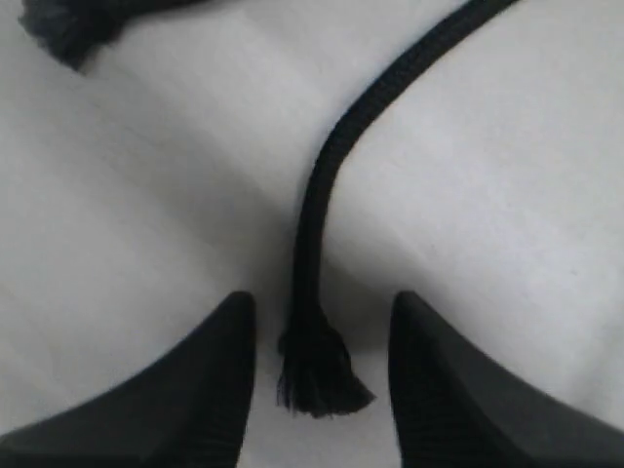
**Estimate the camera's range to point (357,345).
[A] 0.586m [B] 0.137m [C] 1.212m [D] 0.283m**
[B]

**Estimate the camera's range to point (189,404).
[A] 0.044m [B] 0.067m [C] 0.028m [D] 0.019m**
[B]

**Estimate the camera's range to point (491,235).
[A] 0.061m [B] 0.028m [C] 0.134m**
[C]

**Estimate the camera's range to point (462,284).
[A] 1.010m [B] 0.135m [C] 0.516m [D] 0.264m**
[B]

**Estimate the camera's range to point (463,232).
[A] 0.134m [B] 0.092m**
[A]

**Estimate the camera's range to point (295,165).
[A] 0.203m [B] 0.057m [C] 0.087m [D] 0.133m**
[D]

